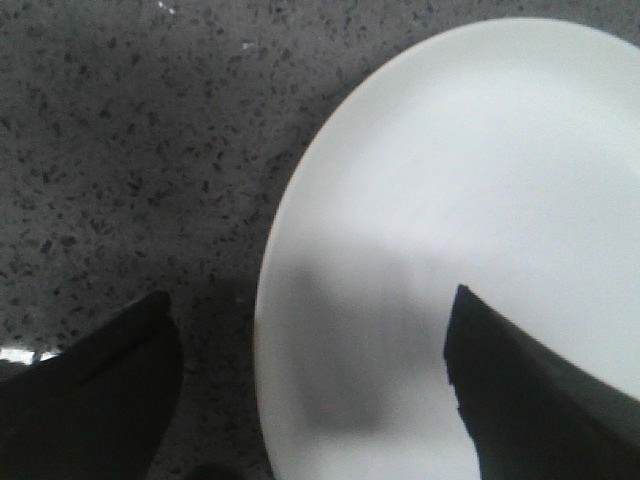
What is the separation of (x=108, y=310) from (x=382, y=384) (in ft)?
0.269

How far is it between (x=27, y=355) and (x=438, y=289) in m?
0.117

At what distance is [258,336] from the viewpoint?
0.127 m

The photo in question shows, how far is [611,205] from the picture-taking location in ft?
0.585

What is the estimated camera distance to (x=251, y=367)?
14.1 centimetres

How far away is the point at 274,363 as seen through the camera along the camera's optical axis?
131 millimetres

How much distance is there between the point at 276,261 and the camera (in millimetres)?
129

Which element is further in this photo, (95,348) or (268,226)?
(268,226)

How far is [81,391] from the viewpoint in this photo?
0.247ft

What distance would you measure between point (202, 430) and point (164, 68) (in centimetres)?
10.2

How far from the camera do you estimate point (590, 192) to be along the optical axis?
0.581ft

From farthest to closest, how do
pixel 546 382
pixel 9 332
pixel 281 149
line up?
1. pixel 281 149
2. pixel 9 332
3. pixel 546 382

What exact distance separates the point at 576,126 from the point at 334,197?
9.6 cm

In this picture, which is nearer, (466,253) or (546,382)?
(546,382)

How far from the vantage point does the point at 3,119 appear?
0.426ft

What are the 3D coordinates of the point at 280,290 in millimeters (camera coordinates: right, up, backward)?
(-11, -20, -133)

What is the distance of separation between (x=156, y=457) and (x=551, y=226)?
0.144m

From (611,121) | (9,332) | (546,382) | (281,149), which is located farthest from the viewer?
(611,121)

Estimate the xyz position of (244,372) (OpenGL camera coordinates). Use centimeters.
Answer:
(-2.2, -4.4, -14.0)

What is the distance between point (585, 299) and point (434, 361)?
61 millimetres

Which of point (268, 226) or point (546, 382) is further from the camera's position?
point (268, 226)

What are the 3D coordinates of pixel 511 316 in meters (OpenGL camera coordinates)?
(0.063, -0.033, -0.164)

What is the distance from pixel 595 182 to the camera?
0.177 metres
